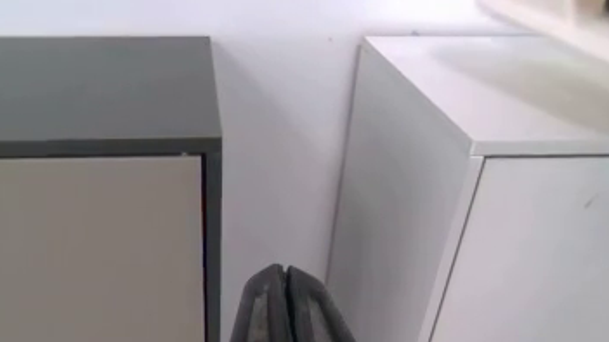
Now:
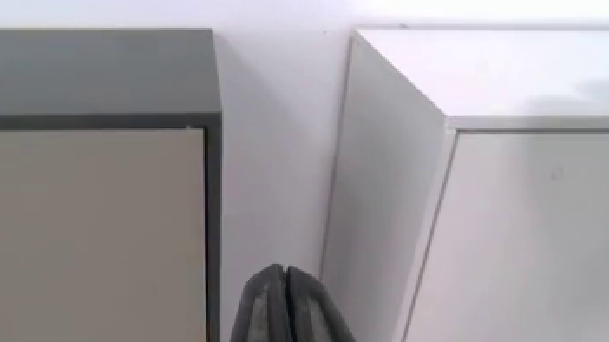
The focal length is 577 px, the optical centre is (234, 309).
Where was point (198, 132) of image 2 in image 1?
[196, 159]
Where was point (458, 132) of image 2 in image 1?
[486, 158]
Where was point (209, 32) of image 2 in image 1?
[206, 39]
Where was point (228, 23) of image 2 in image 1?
[226, 29]
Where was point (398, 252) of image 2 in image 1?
[413, 282]
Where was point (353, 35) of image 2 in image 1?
[361, 42]
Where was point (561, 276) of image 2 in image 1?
[592, 309]
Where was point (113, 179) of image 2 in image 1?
[100, 210]
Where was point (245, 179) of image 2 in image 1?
[246, 194]
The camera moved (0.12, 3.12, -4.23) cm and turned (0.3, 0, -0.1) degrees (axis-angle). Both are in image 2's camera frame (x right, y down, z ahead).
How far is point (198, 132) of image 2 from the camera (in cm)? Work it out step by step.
Match in image 1: (196, 159)
Lens distortion: small
Without the rotation = (196, 159) rotated by (-0.3, 0, 0.1) degrees = (196, 162)
Shift in y = 162 − 132 = 30 px
Pixels from centre = 162 − 309 = -147 px
Depth = (focal length × move down − pixels from centre × move ahead) ÷ shift = (577 × 3.12 − (-147) × (-4.23)) ÷ 30 = (1800.24 − 621.81) ÷ 30 = 1178.43 ÷ 30 = 39.3 cm
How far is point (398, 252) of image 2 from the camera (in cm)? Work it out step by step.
Match in image 1: (413, 282)
Lens distortion: small
Without the rotation = (413, 282) rotated by (-0.3, 0, 0.1) degrees = (413, 285)
Shift in y = 285 − 252 = 33 px
Pixels from centre = 285 − 309 = -24 px
Depth = (focal length × move down − pixels from centre × move ahead) ÷ shift = (577 × 3.12 − (-24) × (-4.23)) ÷ 33 = (1800.24 − 101.52) ÷ 33 = 1698.72 ÷ 33 = 51.5 cm
